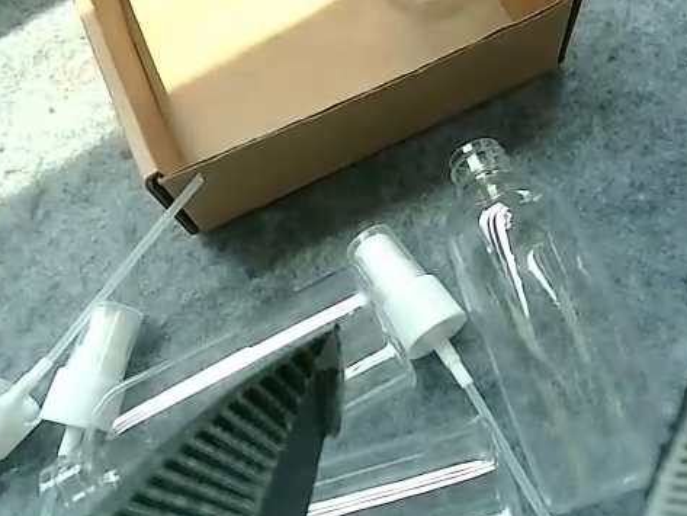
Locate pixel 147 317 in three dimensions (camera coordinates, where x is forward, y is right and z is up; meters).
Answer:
(0.232, -0.069, -0.021)

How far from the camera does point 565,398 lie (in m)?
0.199

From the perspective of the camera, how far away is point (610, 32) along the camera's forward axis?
243 mm

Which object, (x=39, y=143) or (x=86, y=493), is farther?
(x=39, y=143)

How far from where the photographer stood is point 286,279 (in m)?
0.229

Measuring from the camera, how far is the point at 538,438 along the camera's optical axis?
196 mm

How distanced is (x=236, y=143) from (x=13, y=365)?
0.112 m

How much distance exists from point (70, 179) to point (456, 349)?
6.42 inches

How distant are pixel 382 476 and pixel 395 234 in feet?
0.262

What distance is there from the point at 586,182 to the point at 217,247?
131mm

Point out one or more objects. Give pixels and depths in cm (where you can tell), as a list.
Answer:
- clear topless bottle (535,326)
- box floor (286,35): 26.7 cm

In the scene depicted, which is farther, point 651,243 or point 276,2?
point 276,2

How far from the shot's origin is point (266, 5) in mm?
275

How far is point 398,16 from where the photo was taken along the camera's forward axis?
0.262m

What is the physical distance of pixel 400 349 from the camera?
0.213m

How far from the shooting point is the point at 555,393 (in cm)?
20.0

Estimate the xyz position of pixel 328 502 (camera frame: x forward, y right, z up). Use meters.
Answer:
(0.200, -0.004, -0.074)

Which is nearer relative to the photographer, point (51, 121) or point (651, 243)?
point (651, 243)
